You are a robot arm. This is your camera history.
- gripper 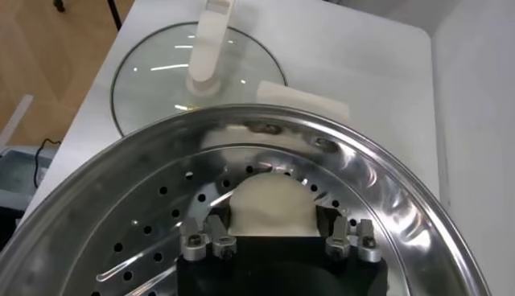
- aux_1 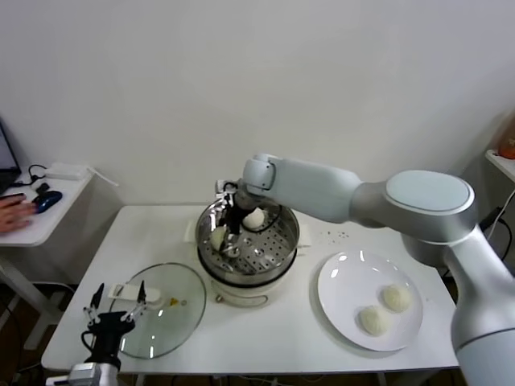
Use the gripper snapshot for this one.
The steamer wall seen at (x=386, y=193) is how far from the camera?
19.8 centimetres
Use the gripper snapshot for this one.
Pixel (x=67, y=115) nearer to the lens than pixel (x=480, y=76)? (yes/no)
No
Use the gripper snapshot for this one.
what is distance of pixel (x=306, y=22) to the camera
52.2 centimetres
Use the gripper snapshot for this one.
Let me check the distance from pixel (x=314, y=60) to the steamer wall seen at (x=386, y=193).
35.5 centimetres
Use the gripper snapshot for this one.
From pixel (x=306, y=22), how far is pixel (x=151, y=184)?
45.0 centimetres
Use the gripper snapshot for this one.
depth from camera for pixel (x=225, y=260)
12.2 centimetres
